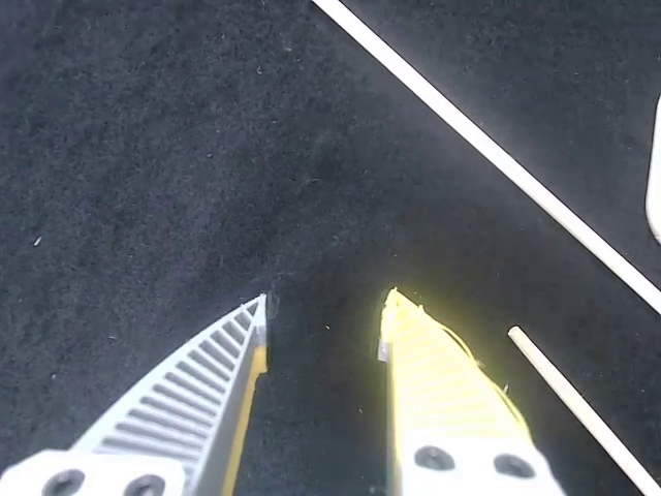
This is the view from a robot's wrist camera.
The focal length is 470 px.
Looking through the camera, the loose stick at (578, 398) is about 16.2 cm away.
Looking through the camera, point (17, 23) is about 16.0 cm away.
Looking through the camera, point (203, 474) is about 7.5 cm away.
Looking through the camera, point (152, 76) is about 16.1 cm away.
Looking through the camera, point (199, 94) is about 16.2 cm away.
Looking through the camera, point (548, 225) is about 16.7 cm away.
